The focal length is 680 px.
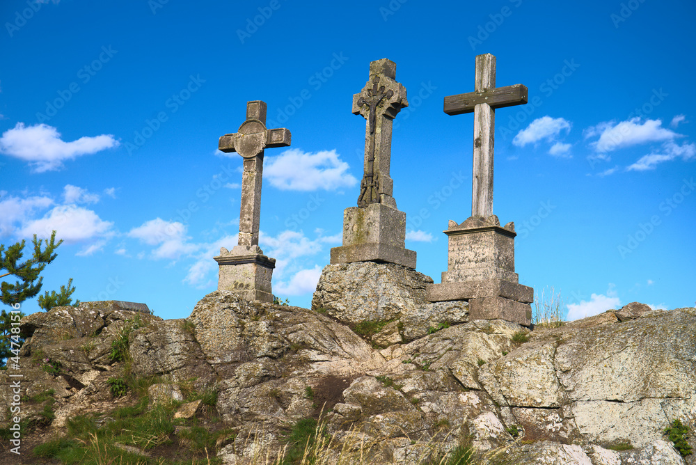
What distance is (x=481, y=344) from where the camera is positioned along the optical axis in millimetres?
8531

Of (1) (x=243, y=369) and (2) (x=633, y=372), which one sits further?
(1) (x=243, y=369)

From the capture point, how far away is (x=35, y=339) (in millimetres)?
10633

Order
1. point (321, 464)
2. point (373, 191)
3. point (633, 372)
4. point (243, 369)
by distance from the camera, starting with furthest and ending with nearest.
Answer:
point (373, 191)
point (243, 369)
point (633, 372)
point (321, 464)

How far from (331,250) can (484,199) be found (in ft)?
8.67

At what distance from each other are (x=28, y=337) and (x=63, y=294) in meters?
4.48

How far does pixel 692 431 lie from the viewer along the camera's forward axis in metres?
6.89

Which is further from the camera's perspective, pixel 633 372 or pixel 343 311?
pixel 343 311

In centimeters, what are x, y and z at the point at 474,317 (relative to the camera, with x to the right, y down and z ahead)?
(179, 120, 959)

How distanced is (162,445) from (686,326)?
621 centimetres

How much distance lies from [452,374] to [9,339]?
35.2 ft

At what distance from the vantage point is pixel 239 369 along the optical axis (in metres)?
8.98

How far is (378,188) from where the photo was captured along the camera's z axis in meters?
11.1

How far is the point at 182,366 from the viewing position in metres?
9.50

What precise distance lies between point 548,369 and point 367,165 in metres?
4.77

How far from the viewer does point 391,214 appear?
11.0m

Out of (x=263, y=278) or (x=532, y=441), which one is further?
(x=263, y=278)

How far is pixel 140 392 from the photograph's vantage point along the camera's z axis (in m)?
9.38

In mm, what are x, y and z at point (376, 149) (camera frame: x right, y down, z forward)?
(481, -1384, 11273)

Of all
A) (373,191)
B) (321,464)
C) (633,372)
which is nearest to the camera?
(321,464)

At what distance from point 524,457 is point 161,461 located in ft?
12.9

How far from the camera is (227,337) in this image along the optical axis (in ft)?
31.7

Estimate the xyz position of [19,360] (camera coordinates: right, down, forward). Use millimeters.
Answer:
(-4904, 1909, 10125)
